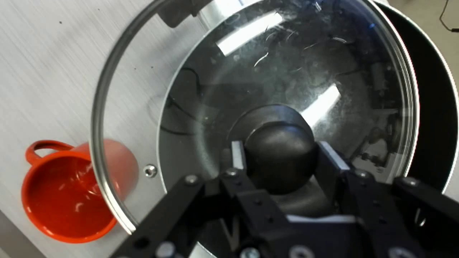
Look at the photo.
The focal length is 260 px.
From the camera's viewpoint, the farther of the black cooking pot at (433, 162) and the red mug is the red mug.
